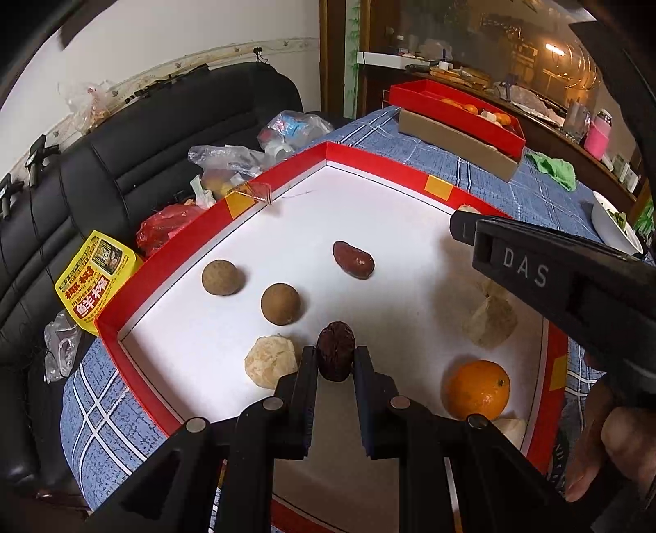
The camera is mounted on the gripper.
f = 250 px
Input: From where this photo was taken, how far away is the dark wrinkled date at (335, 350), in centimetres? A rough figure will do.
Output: 11 centimetres
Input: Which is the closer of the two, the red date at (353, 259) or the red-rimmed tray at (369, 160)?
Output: the red date
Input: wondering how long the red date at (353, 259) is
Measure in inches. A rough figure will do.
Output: 1 inch
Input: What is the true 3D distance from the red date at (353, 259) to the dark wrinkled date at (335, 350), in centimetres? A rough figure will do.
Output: 6 centimetres
